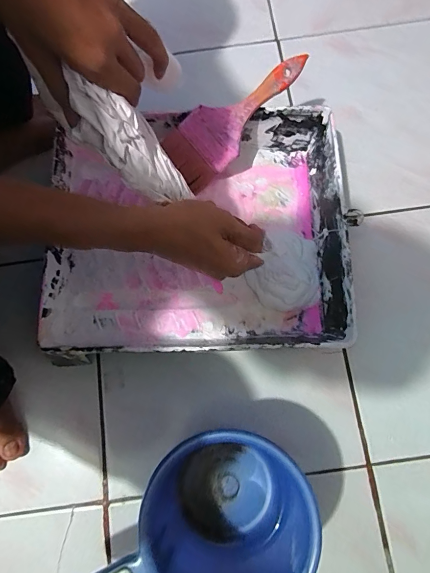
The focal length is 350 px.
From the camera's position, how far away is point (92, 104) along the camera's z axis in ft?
0.893

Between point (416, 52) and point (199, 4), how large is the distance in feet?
1.122

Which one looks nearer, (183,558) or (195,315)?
(183,558)

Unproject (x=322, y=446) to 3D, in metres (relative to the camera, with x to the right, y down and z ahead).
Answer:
(0.125, 0.185, 0.406)

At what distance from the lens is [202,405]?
1.392 feet

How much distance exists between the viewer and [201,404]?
425 millimetres

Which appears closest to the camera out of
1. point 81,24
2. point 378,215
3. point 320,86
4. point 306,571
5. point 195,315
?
point 81,24

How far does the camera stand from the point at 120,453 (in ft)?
1.356

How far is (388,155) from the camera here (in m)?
0.493

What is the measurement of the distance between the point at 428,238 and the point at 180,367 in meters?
0.359

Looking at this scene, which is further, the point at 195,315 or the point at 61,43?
the point at 195,315

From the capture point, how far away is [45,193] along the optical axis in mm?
298

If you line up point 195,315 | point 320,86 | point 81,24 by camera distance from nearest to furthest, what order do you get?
point 81,24, point 195,315, point 320,86

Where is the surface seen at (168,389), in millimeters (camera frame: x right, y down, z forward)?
(-57, 127, 432)

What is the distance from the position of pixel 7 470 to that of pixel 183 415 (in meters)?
0.216

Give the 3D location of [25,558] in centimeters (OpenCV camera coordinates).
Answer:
(-21.3, 30.4, 39.4)

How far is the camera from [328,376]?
425mm

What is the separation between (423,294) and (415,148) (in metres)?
0.211

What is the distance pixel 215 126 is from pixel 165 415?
1.164 feet

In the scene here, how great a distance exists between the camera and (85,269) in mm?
427

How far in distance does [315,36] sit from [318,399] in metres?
0.529

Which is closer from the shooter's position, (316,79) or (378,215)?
(378,215)

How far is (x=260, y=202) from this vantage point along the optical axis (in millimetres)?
474
